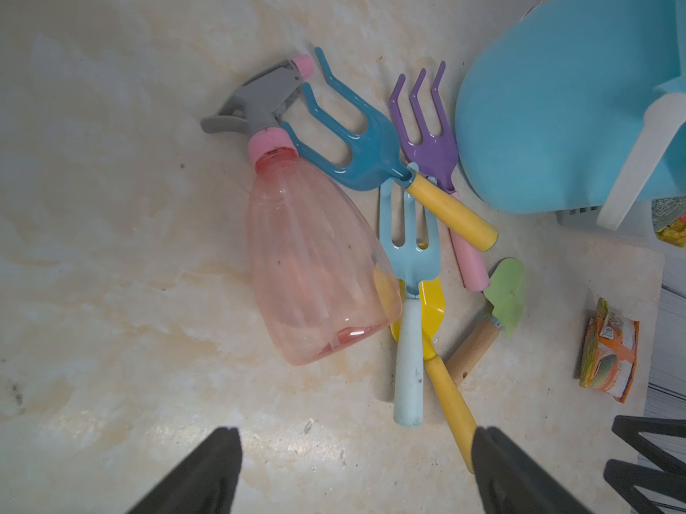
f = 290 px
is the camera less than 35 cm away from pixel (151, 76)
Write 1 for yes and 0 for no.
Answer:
1
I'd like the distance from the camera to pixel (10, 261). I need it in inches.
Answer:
5.9 in
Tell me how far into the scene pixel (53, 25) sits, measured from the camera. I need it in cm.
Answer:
16.4 cm
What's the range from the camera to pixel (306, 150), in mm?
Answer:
226 mm
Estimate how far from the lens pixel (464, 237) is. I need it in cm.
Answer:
26.5 cm
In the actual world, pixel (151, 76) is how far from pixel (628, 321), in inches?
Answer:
26.7 in
